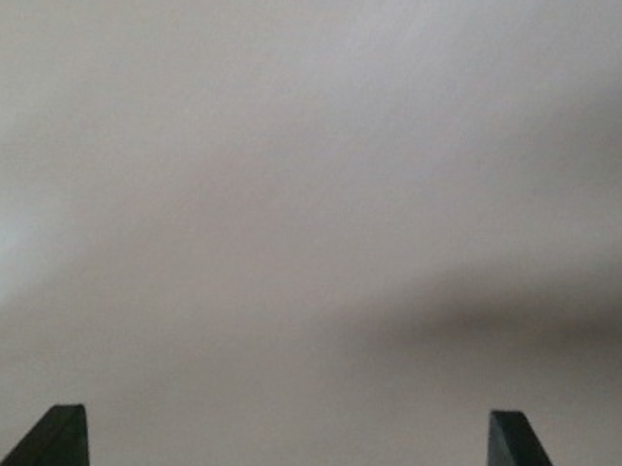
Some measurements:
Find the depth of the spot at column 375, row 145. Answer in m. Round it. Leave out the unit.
0.23
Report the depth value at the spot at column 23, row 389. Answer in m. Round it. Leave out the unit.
0.35
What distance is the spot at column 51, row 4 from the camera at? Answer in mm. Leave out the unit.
281
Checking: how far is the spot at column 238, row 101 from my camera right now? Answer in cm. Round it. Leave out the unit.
25
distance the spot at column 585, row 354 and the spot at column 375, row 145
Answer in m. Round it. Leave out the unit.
0.10
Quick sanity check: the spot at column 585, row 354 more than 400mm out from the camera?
No.
